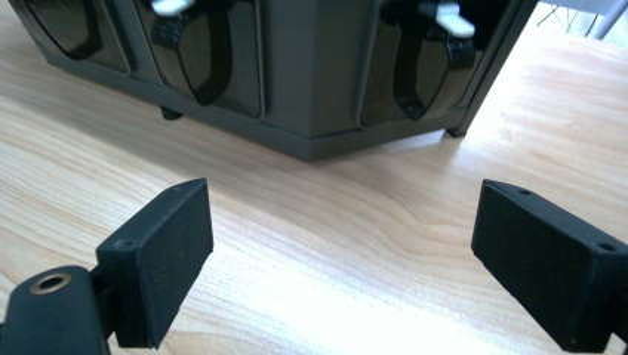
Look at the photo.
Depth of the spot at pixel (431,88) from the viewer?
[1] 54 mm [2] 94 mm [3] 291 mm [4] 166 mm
4
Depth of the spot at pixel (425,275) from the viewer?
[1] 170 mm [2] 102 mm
1
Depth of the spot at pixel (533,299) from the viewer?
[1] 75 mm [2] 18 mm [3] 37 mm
1
